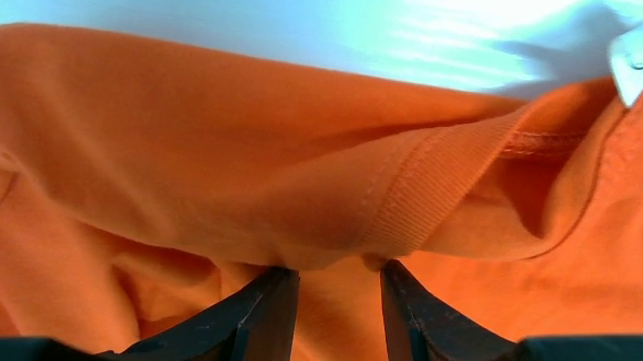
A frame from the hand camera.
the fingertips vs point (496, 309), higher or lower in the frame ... higher
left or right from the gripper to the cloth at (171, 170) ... left
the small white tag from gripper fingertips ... 10.4 cm
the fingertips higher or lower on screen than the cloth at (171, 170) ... lower
